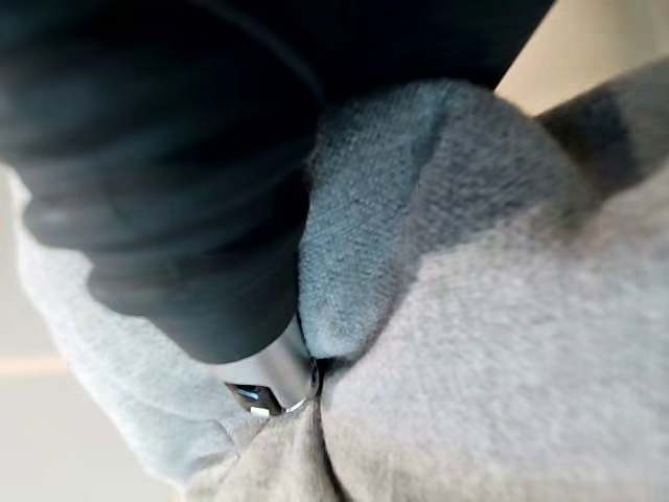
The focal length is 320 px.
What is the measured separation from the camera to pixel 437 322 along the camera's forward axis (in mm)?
80

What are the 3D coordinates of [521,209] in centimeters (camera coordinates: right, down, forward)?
(3.9, -1.1, 6.3)

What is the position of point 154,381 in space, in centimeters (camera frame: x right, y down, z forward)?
(-5.1, 3.5, 9.4)

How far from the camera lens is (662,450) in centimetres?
4.7

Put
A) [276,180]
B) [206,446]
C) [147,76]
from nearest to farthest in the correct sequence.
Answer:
1. [147,76]
2. [276,180]
3. [206,446]

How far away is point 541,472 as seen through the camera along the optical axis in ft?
0.21

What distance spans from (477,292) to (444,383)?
0.02 metres

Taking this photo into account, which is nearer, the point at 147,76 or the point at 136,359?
the point at 147,76

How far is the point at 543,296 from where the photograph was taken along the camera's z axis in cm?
6.2

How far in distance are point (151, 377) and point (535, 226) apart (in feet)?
0.35

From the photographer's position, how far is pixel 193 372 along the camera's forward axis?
0.302ft

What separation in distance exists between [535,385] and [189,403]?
0.312ft

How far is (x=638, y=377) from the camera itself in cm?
4.3

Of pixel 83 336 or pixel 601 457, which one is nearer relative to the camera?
pixel 601 457

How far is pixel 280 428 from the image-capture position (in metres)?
0.10

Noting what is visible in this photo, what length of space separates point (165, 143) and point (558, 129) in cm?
7.3

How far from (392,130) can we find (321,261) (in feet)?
0.11

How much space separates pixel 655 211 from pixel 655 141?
16 millimetres

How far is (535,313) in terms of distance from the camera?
63 millimetres

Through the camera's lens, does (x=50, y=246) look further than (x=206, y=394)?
No

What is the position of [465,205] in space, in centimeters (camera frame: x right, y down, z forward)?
(3.3, -1.4, 7.5)

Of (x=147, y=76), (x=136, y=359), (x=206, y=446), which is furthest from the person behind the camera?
(x=206, y=446)

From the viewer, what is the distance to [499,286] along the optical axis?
7.2cm
